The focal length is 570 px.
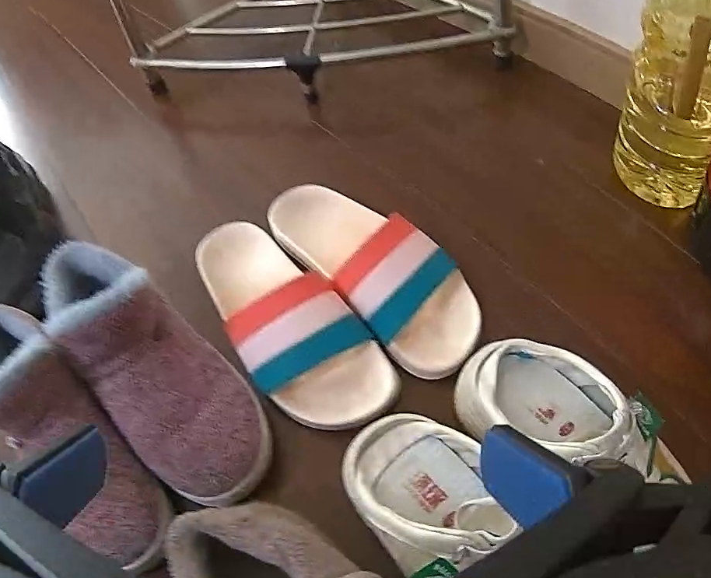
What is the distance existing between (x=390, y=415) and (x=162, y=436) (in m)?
0.159

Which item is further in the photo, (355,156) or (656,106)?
(355,156)

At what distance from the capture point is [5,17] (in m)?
1.107

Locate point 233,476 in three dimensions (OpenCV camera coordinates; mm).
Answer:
(-84, 133, 391)

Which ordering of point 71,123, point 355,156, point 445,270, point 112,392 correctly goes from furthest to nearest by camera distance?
point 71,123
point 355,156
point 445,270
point 112,392

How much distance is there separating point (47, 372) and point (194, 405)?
0.108m

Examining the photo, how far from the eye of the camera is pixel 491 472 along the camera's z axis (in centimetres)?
11.7

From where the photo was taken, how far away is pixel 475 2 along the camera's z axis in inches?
26.31

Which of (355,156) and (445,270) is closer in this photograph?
(445,270)

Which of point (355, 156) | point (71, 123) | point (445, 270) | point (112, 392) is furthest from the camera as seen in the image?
point (71, 123)

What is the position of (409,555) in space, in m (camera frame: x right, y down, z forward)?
(0.033, 0.150, 0.304)

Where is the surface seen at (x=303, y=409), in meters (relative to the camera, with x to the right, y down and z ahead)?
(-0.038, 0.090, 0.429)

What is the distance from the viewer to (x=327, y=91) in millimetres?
682

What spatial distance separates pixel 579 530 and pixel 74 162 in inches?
29.43

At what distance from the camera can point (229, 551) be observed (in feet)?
1.032

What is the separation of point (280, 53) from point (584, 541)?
77.1 cm

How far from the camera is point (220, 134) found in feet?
2.160

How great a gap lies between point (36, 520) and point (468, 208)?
0.512 meters

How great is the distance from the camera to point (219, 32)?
2.355 ft

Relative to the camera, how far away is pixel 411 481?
0.359 meters

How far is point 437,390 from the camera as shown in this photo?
0.438m

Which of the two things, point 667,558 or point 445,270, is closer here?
point 667,558

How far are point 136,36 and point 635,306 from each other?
666 millimetres
